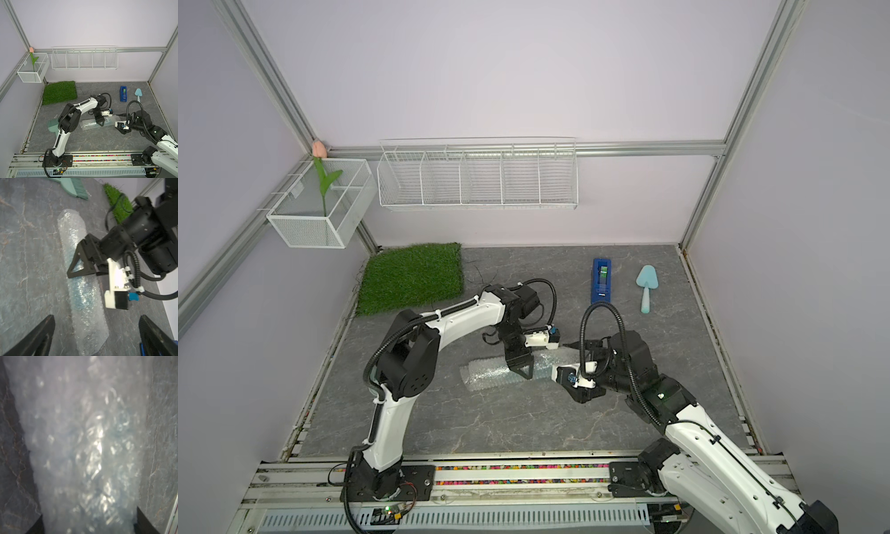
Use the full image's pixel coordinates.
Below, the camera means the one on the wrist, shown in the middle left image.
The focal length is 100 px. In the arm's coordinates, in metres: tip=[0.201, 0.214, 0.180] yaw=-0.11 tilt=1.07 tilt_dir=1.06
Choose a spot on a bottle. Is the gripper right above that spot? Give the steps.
Bottle: pixel (83, 299)
Where the gripper would land: (50, 320)
Error right in the image ≈ 0.048 m
Error up in the image ≈ 0.040 m
Image right, in the arm's axes = (cos(yaw), sin(yaw)) = (cos(-0.11), sin(-0.11)) = (0.994, -0.110)
Image up, in the arm's axes = (-sin(yaw), cos(yaw)) = (0.110, 0.994)
Move = error right × image right + error up × image up = 0.048 × (0.994, -0.110) + 0.040 × (0.110, 0.994) = (0.052, 0.034) m
Goal = tip + move = (0.201, 0.214) + (0.052, 0.034) = (0.253, 0.248) m
Length of the move = √(0.052² + 0.034²) = 0.062 m
Lined up (within 0.02 m)? 0.062 ≥ 0.02, so no
